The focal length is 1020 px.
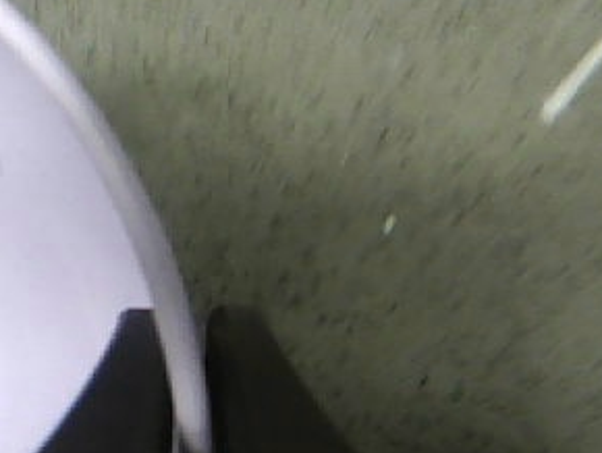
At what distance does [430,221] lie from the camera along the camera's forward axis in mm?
299

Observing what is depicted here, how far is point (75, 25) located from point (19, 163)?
15.7cm

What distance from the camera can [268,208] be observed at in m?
0.291

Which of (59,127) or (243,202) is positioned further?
(243,202)

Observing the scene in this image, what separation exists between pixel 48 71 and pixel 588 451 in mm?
219

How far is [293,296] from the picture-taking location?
0.936ft

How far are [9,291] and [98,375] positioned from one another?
0.207ft

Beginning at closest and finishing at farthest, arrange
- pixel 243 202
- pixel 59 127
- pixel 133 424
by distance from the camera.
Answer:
pixel 133 424, pixel 59 127, pixel 243 202

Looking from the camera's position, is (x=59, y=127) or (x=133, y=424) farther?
(x=59, y=127)

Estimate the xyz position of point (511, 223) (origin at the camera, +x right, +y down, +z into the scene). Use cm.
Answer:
(5.9, -0.1, 30.4)

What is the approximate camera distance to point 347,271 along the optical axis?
29.0 centimetres

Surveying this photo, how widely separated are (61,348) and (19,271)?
0.013 meters

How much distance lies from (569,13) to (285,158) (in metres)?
0.105

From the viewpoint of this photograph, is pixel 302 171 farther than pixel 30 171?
Yes

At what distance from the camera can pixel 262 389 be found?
0.323 feet

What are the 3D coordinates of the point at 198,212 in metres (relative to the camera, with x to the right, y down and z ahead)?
(-0.029, -0.004, 0.286)

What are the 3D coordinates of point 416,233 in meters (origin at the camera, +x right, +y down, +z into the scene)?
(0.032, 0.002, 0.297)

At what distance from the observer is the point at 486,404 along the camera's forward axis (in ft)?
0.943

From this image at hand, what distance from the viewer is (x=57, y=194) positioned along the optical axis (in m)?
0.146

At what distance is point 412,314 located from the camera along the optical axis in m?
0.290

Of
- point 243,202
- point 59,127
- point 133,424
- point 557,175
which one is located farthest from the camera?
point 557,175

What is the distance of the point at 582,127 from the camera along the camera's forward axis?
31.7 cm

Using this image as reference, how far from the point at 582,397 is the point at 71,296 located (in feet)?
0.596
